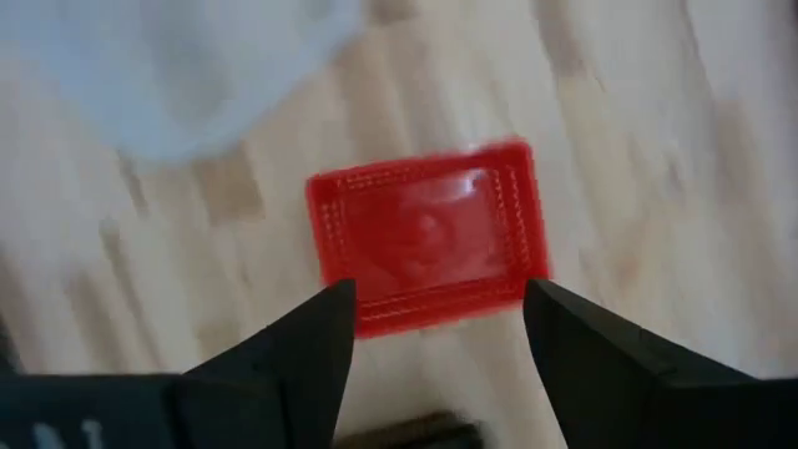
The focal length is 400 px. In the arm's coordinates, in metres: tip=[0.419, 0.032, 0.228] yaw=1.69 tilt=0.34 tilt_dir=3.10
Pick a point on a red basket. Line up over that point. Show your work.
Red basket: at (424, 237)
Spot straight below the gripper: (394, 242)
Offset right in the image ≈ 0.026 m
Offset up in the image ≈ 0.004 m
Image right, in the arm's axes = (cos(yaw), sin(yaw)) = (cos(1.69), sin(1.69)) = (-0.119, 0.993)
Image up, in the arm's axes = (-sin(yaw), cos(yaw)) = (-0.993, -0.119)
Move = offset right × image right + offset up × image up = 0.026 × (-0.119, 0.993) + 0.004 × (-0.993, -0.119) = (-0.007, 0.025) m
Goal = tip + move = (0.419, 0.032) + (-0.007, 0.025) = (0.412, 0.057) m
Distance to move = √((-0.007)² + 0.025²) = 0.026 m
Already lined up (within 0.02 m)? 0.026 ≥ 0.02, so no
